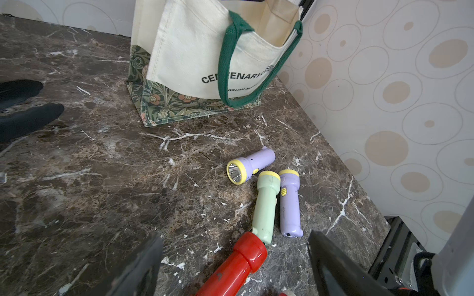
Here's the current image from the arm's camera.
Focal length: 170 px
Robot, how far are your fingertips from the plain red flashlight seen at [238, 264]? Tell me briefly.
It's 16.2 centimeters.
